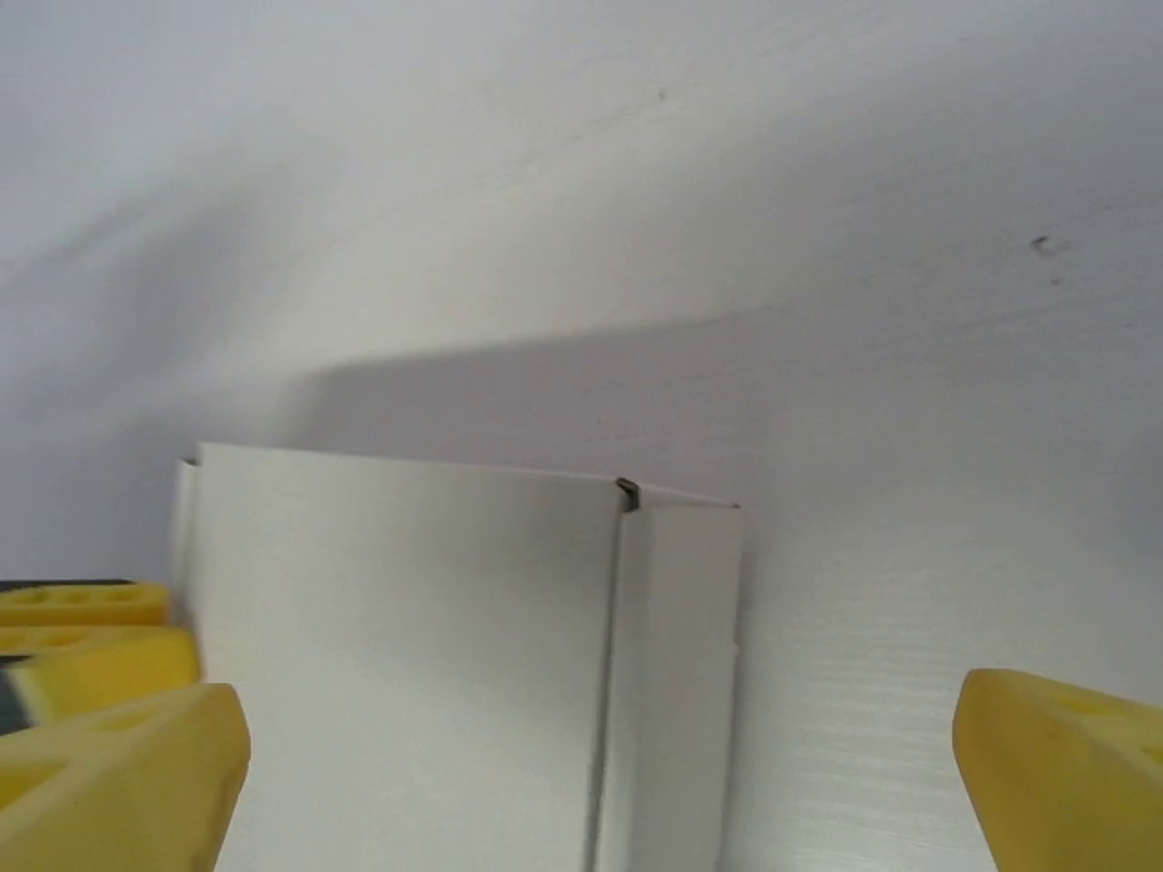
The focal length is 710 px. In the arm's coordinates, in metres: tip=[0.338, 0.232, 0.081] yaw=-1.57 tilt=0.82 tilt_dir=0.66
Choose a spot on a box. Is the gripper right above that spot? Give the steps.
Box: pixel (478, 662)
Spot straight below the gripper: (720, 663)
Error right in the picture: about -0.032 m
Error up in the picture: about 0.002 m
Picture right, in the arm's axes = (cos(yaw), sin(yaw)) = (cos(-1.57), sin(-1.57)) = (0.001, -1.000)
Picture up, in the arm's axes = (-sin(yaw), cos(yaw)) = (1.000, 0.001)
Move = error right * picture right + error up * picture up = -0.032 * (0.001, -1.000) + 0.002 * (1.000, 0.001) = (0.002, 0.032) m
New position = tip + move = (0.338, 0.232) + (0.002, 0.032) = (0.340, 0.264) m
Length of the move = sqrt(0.002^2 + 0.032^2) = 0.032 m
Lined up (within 0.02 m)? 0.032 >= 0.02, so no
